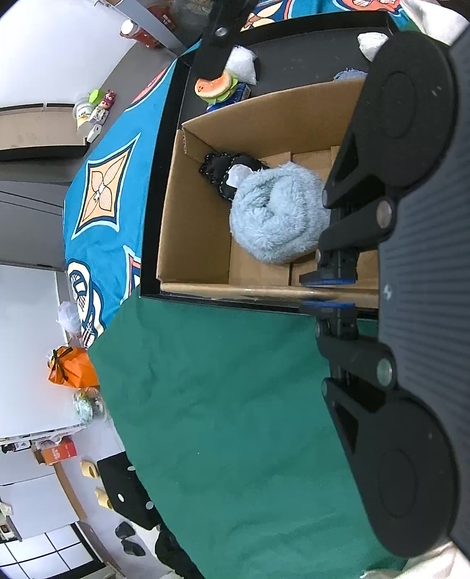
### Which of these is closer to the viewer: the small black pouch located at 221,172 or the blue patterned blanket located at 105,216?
the small black pouch

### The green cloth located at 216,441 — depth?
0.294 m

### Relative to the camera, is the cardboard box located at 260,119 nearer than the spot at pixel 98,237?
yep

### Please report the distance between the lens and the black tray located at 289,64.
0.257 m

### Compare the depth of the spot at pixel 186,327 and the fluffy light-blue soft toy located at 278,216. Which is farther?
the spot at pixel 186,327

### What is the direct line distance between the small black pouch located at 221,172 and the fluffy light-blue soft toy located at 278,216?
0.097 m

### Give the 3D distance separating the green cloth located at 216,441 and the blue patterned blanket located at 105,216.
0.412 m

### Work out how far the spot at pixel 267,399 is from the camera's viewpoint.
0.265 m

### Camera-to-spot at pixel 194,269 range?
0.236 m

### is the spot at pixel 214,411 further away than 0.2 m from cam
yep

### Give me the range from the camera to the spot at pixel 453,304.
0.038 m

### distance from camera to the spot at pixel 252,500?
0.264 m

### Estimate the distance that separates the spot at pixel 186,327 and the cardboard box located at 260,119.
0.245 m

